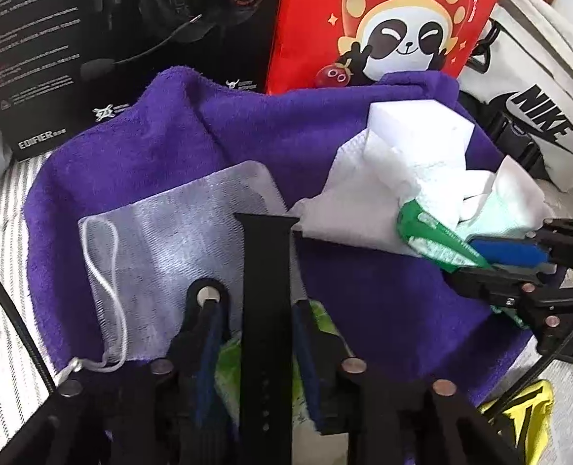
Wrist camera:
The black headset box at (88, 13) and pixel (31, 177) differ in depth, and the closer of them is the black headset box at (88, 13).
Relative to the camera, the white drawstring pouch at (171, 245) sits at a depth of 5.5 inches.
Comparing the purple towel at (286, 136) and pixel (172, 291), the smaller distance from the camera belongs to pixel (172, 291).
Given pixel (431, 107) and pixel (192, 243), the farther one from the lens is pixel (431, 107).
